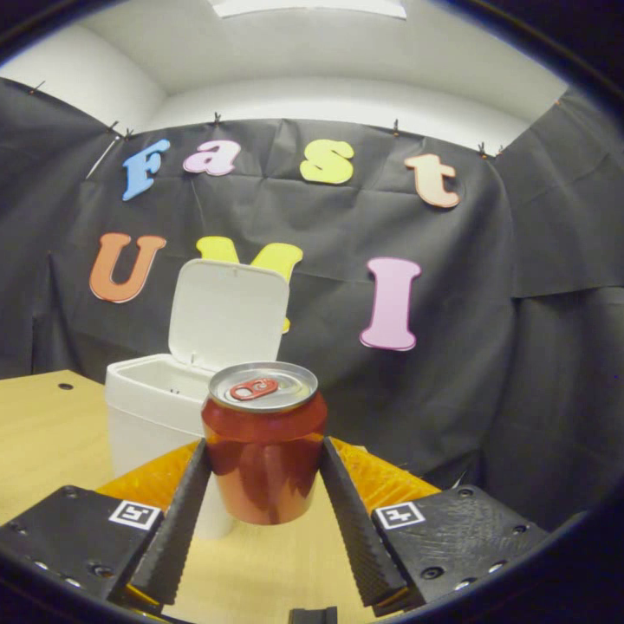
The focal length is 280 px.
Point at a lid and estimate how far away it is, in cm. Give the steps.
Pixel: (230, 295)
Edge pixels: (172, 308), (283, 326)
Apparent size = √((283 − 172)² + (326 − 308)²) = 112 px
Physical size ≈ 19.8 cm
Distance from the camera = focal length × physical size ÷ apparent size = 280 × 19.8 ÷ 112 = 49.5 cm
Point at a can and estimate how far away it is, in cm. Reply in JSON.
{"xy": [265, 406], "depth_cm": 10.8}
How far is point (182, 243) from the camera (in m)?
0.901
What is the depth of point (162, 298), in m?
0.887
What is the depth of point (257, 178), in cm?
88.4
